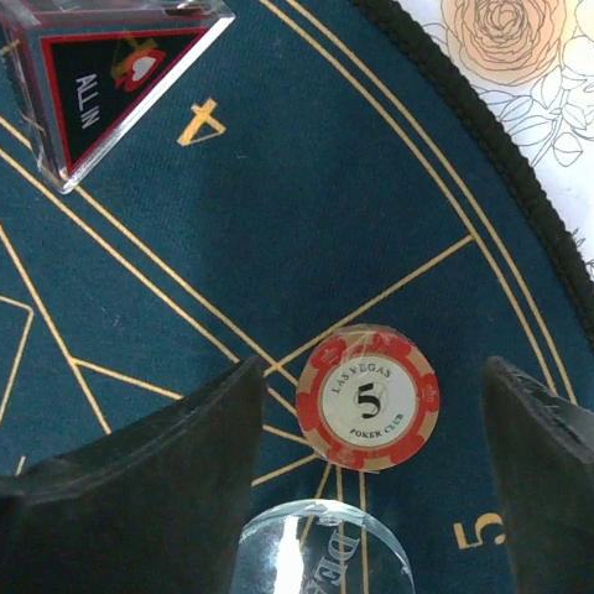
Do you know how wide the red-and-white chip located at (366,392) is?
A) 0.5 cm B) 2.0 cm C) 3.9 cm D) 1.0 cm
C)
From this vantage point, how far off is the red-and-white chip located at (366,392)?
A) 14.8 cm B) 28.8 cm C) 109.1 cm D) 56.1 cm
A)
